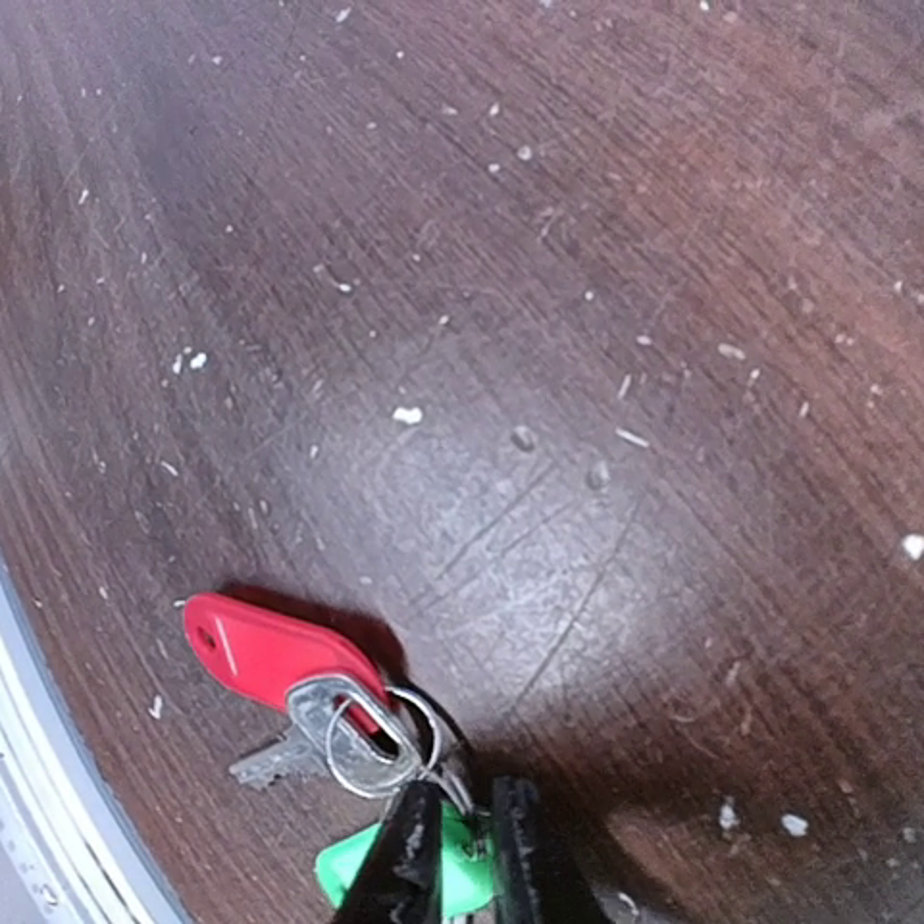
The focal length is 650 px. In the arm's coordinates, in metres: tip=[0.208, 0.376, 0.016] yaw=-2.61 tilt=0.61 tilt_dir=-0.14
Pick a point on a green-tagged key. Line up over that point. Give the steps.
Green-tagged key: pixel (466, 874)
Where the gripper would land: (470, 802)
Error right in the picture ≈ 0.000 m
Error up in the picture ≈ -0.013 m
Picture right, in the arm's axes = (cos(yaw), sin(yaw)) = (cos(-2.61), sin(-2.61)) = (-0.862, -0.507)
Picture up, in the arm's axes = (-sin(yaw), cos(yaw)) = (0.507, -0.862)
Move = error right · picture right + error up · picture up = 0.000 · (-0.862, -0.507) + (-0.013) · (0.507, -0.862) = (-0.007, 0.011) m
New position = tip + move = (0.208, 0.376) + (-0.007, 0.011) = (0.201, 0.387) m
Distance to move = √((-0.007)² + 0.011²) = 0.013 m
Already lined up (within 0.02 m)? 0.013 < 0.02, so yes
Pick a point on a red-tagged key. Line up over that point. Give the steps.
Red-tagged key: pixel (260, 653)
Where the gripper would land: (470, 802)
Error right in the picture ≈ -0.042 m
Error up in the picture ≈ 0.019 m
Picture right, in the arm's axes = (cos(yaw), sin(yaw)) = (cos(-2.61), sin(-2.61)) = (-0.862, -0.507)
Picture up, in the arm's axes = (-sin(yaw), cos(yaw)) = (0.507, -0.862)
Move = error right · picture right + error up · picture up = -0.042 · (-0.862, -0.507) + 0.019 · (0.507, -0.862) = (0.046, 0.005) m
New position = tip + move = (0.208, 0.376) + (0.046, 0.005) = (0.254, 0.381) m
Distance to move = √(0.046² + 0.005²) = 0.046 m
Already lined up (within 0.02 m)? 0.046 ≥ 0.02, so no
